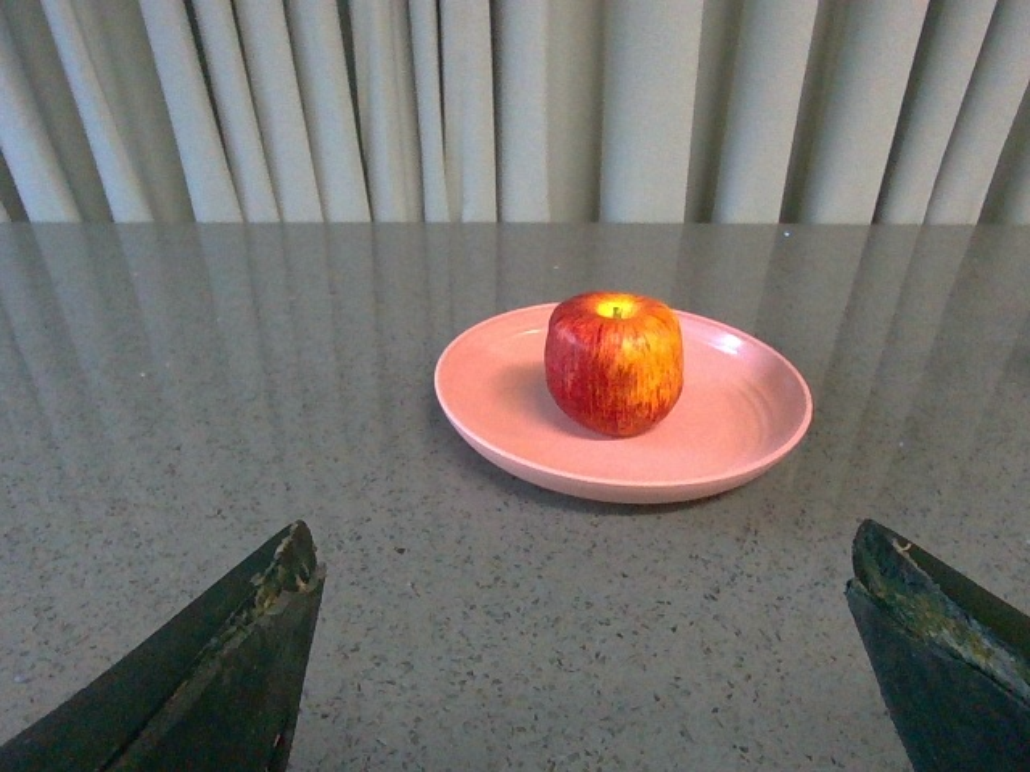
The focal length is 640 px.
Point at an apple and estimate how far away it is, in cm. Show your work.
Location: (613, 346)
Opposite edges: (613, 293), (613, 435)
Size in the image = 435 - 293 = 142 px
True size ≈ 7.2 cm
Depth = focal length × true size / size in the image = 640 × 7.2 / 142 = 32.5 cm
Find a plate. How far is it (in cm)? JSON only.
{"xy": [742, 414], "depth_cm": 34.9}
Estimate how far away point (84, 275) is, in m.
0.575
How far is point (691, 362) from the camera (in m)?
0.395
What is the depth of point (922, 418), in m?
0.367
